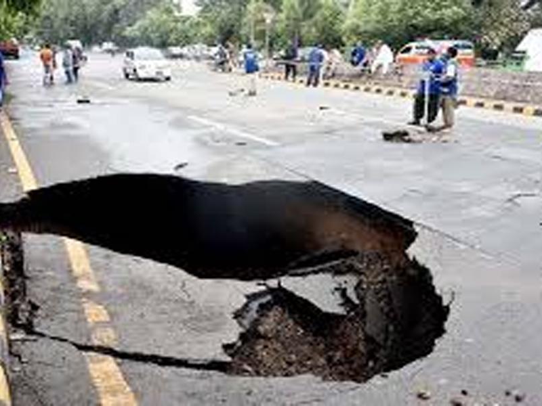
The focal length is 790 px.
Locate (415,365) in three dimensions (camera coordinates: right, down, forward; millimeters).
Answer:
(813, 916, 4413)

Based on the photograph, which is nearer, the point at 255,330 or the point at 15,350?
the point at 15,350

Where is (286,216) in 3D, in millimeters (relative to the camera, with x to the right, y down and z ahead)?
(159, 138, 8211)

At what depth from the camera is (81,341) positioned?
180 inches

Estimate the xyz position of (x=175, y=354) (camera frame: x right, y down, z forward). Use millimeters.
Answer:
(-544, 865, 4485)

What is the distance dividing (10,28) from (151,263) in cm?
2434

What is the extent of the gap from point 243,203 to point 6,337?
14.3 ft

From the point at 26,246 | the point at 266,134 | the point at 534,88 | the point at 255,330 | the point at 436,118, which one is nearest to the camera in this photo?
the point at 255,330

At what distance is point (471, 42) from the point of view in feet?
135

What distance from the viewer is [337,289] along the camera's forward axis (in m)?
6.14

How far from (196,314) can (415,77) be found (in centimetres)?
2456

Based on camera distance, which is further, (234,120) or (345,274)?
(234,120)

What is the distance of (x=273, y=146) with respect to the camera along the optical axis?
477 inches

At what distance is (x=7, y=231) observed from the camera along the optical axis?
7.00m

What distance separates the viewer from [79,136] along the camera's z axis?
1315cm

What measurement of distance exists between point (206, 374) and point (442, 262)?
9.27 feet

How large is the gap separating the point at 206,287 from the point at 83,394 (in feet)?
6.19

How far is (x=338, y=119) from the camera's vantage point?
1609 cm

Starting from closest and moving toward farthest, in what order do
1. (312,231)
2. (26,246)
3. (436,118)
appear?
(26,246) < (312,231) < (436,118)

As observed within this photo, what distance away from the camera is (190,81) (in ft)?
102

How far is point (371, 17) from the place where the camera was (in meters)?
42.5

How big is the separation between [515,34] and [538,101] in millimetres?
20696

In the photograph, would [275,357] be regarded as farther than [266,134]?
No
